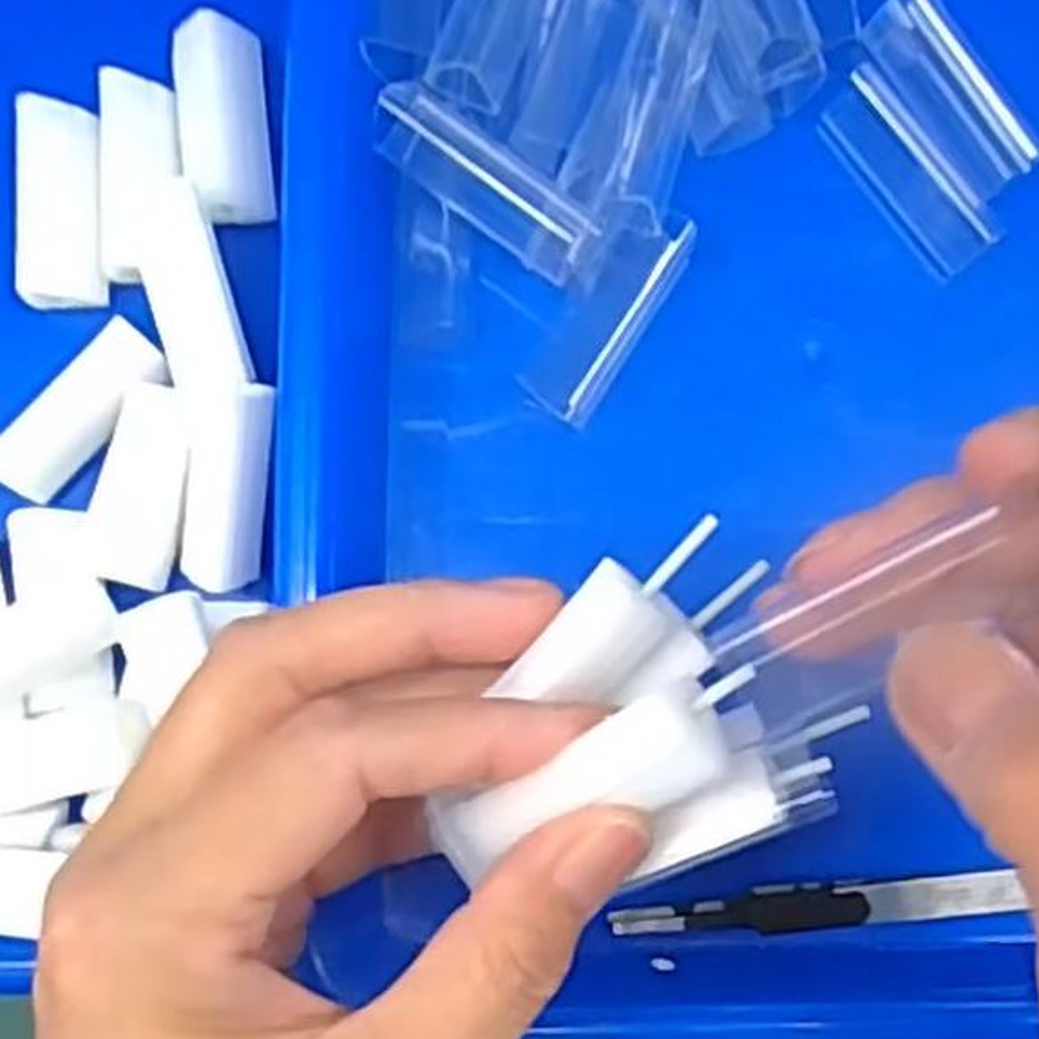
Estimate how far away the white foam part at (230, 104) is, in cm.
28.5
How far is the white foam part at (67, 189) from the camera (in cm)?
27.9
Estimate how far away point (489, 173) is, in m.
0.283
